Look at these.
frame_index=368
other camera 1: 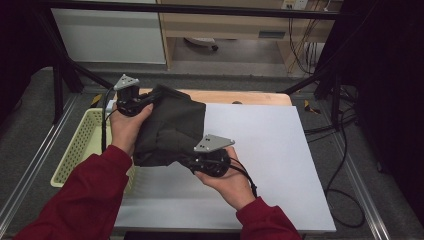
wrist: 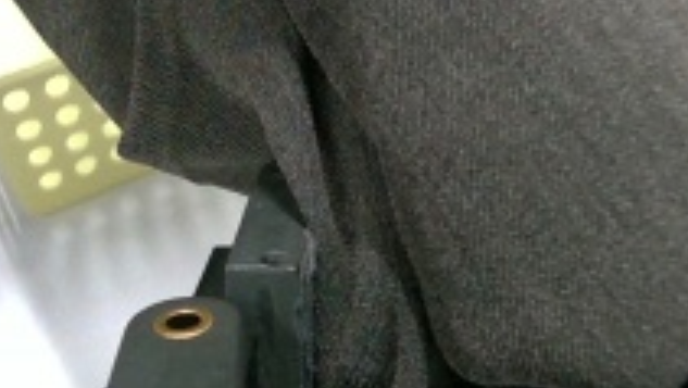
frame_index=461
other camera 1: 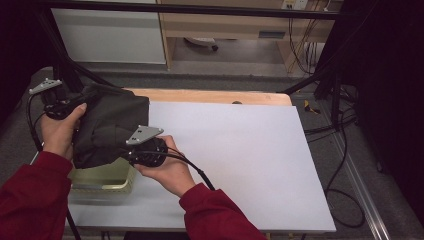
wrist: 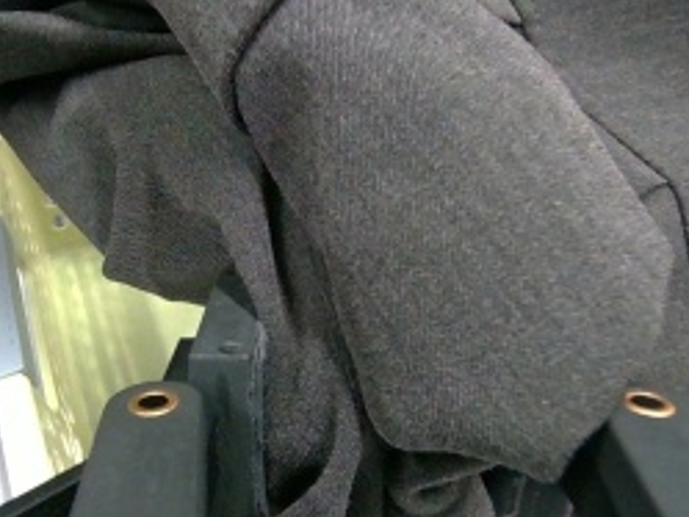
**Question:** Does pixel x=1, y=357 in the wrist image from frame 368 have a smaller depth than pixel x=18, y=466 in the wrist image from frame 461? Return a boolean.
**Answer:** false

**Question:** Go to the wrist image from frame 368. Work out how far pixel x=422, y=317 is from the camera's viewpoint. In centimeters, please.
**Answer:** 8.0cm

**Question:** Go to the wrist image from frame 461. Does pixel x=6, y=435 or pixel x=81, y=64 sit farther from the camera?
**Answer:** pixel x=6, y=435

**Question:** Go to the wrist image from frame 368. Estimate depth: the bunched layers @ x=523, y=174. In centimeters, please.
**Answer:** 6.9cm

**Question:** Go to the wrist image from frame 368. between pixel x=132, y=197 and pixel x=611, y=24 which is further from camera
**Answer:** pixel x=132, y=197

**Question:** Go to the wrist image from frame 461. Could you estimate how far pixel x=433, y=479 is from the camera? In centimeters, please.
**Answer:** 7.7cm

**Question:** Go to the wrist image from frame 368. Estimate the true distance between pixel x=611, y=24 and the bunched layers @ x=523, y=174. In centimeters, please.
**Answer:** 1.7cm

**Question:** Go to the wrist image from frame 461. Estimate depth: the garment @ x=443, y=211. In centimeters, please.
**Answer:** 7.1cm

